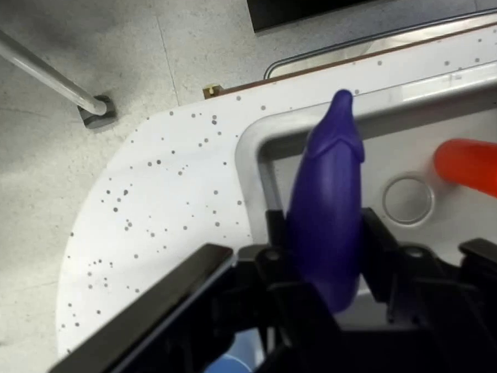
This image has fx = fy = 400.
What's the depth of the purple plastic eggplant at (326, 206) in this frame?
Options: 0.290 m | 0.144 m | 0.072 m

0.144 m

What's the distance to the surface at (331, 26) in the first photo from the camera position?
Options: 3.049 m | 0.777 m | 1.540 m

0.777 m

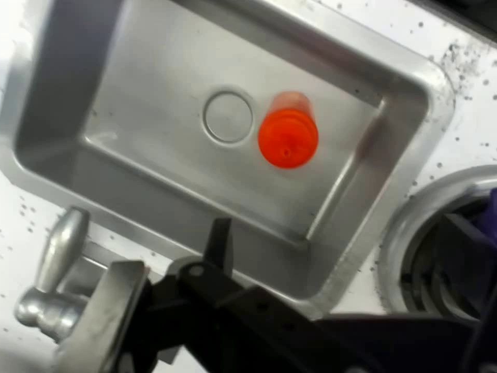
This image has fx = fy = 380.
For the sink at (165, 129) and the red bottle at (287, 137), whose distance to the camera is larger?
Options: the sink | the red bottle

the sink

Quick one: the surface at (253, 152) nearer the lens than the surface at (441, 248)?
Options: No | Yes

No

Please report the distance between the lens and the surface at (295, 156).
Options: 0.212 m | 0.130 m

0.212 m

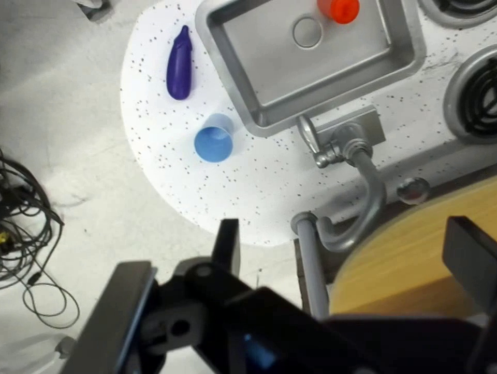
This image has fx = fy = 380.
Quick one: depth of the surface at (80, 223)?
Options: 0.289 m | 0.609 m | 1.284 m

1.284 m

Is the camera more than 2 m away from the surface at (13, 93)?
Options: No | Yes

No

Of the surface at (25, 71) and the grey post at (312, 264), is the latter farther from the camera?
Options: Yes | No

No

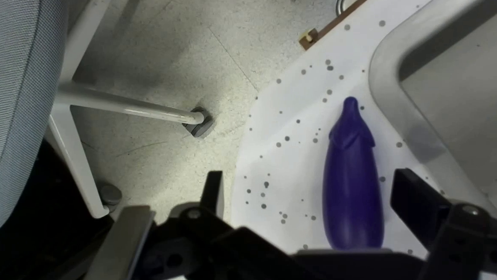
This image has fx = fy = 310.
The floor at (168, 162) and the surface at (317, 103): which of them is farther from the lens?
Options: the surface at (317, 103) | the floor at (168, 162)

the floor at (168, 162)

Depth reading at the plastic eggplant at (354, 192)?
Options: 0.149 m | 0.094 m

0.149 m

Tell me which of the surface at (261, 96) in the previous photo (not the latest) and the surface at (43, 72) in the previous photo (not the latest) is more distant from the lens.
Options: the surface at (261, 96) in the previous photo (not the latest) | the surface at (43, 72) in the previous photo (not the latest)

the surface at (43, 72) in the previous photo (not the latest)

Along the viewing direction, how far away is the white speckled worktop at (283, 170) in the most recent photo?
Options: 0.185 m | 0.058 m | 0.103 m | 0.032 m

0.185 m

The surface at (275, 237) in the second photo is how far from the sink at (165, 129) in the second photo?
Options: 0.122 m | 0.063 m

0.122 m

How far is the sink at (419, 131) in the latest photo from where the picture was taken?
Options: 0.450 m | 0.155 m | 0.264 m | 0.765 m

0.155 m

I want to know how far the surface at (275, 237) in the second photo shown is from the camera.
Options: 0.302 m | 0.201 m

0.302 m

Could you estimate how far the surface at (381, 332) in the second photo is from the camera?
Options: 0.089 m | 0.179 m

0.089 m

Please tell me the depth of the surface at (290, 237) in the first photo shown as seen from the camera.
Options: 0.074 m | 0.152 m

0.152 m

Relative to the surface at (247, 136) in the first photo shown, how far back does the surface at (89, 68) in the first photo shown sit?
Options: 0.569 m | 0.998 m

0.569 m

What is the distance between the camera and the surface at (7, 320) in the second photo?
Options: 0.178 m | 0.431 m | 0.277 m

0.277 m

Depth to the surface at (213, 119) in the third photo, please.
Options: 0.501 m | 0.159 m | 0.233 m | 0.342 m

0.501 m

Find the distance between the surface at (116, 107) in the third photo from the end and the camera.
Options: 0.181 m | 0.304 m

0.304 m

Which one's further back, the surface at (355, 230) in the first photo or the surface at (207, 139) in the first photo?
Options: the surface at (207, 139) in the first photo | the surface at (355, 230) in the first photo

the surface at (207, 139) in the first photo

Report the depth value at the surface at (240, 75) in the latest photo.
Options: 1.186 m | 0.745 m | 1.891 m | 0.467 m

0.745 m

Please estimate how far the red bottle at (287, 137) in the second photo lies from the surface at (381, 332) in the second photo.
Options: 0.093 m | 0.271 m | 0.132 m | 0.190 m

0.132 m

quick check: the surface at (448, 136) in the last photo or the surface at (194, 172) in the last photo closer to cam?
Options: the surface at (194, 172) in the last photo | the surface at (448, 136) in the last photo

the surface at (448, 136) in the last photo

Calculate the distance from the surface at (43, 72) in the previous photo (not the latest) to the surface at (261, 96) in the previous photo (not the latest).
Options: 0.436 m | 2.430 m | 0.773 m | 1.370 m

0.773 m

